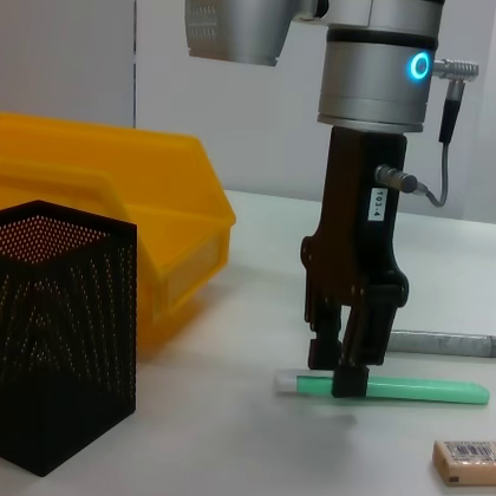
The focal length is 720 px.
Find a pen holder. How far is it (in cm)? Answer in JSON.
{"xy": [34, 350], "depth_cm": 32.4}
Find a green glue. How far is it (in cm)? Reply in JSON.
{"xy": [411, 390], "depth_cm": 42.3}
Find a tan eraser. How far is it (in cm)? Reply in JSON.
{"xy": [472, 461], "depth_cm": 35.4}
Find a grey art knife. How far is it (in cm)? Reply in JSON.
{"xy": [463, 347], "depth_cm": 48.4}
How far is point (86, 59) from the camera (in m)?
0.75
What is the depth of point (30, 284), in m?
0.31
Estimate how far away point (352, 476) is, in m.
0.36
